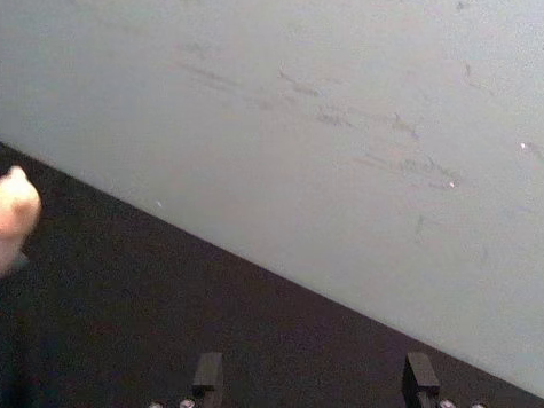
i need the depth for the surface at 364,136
15.6 inches

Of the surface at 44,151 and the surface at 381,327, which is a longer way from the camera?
the surface at 44,151

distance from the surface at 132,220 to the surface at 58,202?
2.8 inches

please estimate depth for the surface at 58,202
17.7 inches

